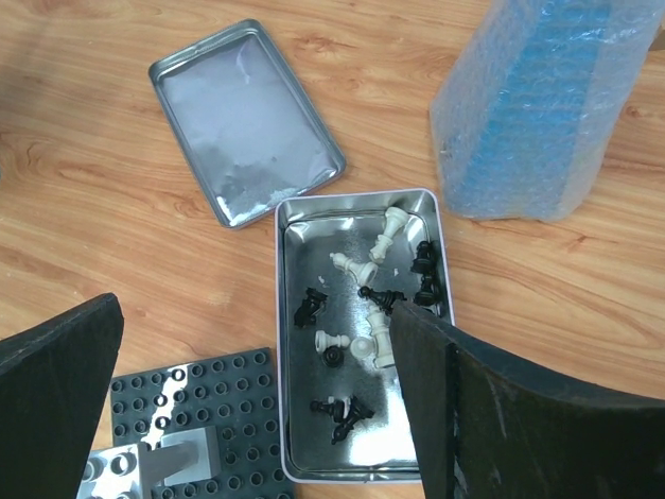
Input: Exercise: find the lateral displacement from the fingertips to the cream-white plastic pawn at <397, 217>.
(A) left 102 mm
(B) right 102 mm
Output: (B)
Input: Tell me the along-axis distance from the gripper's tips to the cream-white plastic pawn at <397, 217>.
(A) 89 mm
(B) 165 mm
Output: (B)
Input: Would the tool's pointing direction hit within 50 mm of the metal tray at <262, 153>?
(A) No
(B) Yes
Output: (A)
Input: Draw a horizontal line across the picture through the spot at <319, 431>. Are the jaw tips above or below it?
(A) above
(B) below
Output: (A)
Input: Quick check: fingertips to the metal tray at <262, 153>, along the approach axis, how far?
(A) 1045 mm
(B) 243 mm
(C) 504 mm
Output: (B)
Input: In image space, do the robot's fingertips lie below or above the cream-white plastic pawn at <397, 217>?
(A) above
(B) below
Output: (B)
